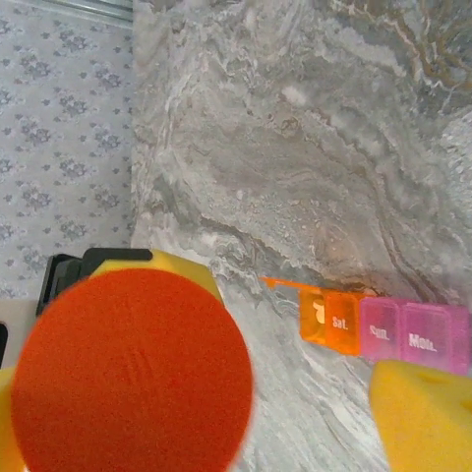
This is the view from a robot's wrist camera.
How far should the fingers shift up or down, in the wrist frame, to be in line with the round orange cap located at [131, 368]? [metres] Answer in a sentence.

Seen from the wrist camera, the round orange cap located at [131, 368] sits off the gripper axis vertically, at 0.016 meters up.

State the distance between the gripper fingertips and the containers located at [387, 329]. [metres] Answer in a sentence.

The containers located at [387, 329] sit 0.173 meters from the gripper's fingertips.

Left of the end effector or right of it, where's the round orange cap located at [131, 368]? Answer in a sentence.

Measured against the claw, the round orange cap located at [131, 368] lies left.

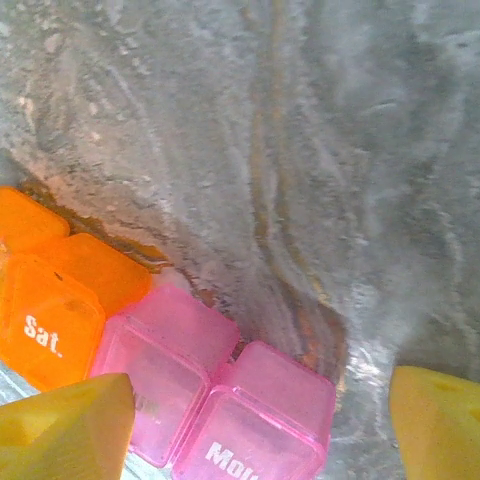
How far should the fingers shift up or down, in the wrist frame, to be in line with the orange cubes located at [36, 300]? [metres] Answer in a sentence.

Seen from the wrist camera, the orange cubes located at [36, 300] sit off the gripper axis vertically, at 0.019 meters up.

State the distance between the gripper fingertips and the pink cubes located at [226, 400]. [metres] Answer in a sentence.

The pink cubes located at [226, 400] sit 0.012 meters from the gripper's fingertips.

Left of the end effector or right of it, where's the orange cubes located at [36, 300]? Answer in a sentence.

Measured against the claw, the orange cubes located at [36, 300] lie left.

